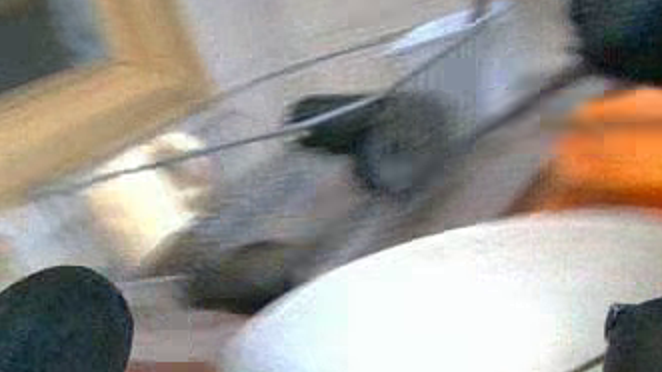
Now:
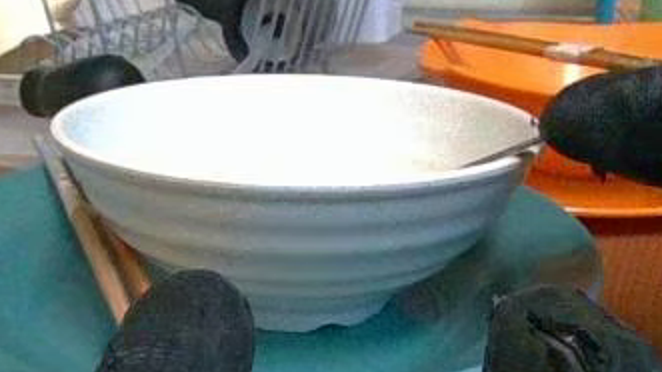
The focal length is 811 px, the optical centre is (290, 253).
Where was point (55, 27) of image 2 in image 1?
[195, 216]
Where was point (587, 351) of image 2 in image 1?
on the gripper
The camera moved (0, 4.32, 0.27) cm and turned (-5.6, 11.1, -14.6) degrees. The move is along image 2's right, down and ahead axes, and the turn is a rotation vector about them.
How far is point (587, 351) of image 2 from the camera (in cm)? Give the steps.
In image 1: it moves with the camera, so can't triangulate
Depth by eye ≈ 7.7 cm
